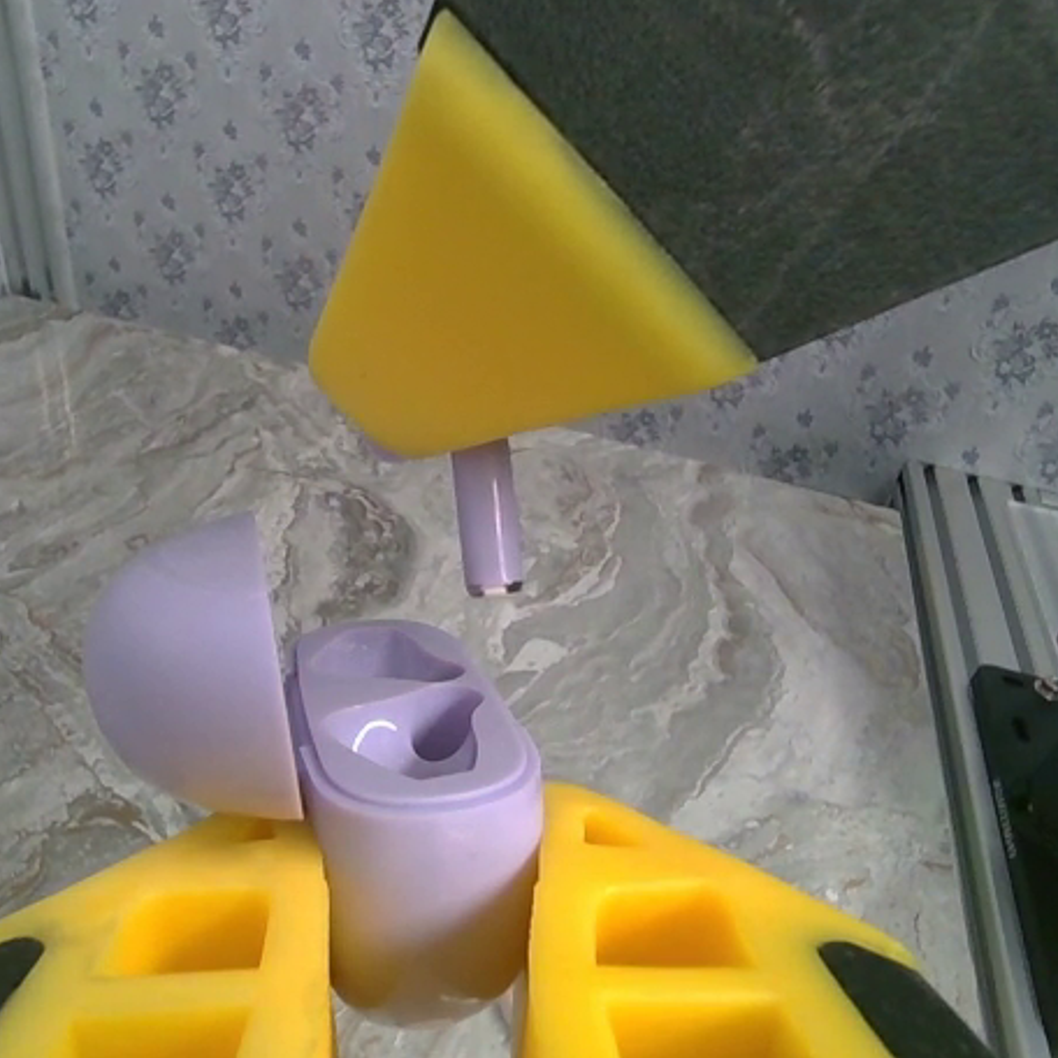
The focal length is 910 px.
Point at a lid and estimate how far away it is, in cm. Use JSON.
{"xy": [182, 674], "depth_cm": 7.0}
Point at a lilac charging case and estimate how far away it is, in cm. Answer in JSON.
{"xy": [383, 738], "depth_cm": 8.4}
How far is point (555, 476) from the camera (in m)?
0.610
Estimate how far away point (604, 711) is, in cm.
45.3
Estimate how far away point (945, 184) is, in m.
0.064
